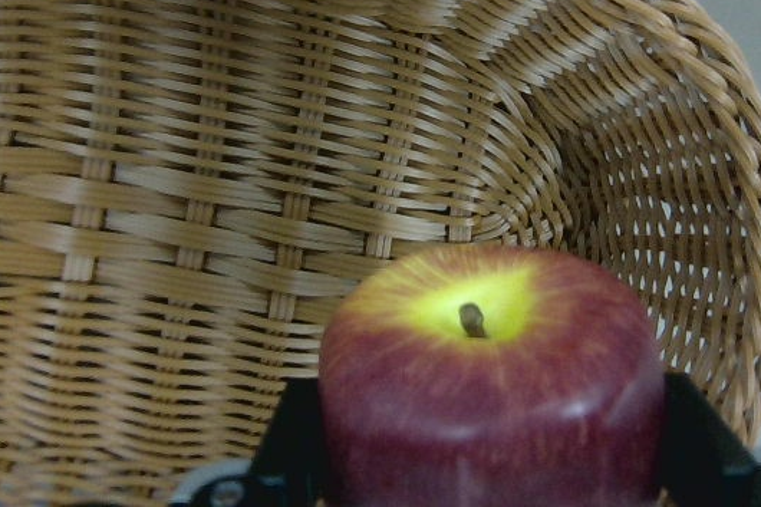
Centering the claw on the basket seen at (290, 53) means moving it 6.2 cm left and 8.8 cm up.
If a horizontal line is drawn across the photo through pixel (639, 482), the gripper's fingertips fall above it.
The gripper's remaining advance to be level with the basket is 7.5 cm.
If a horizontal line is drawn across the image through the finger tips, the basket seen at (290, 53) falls above it.
